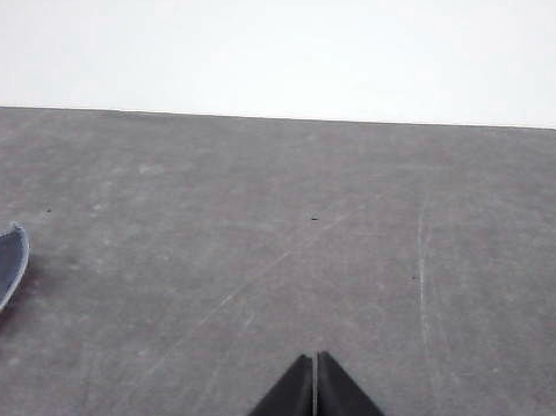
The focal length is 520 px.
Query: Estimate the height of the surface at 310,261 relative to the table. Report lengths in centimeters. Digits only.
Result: 0.0
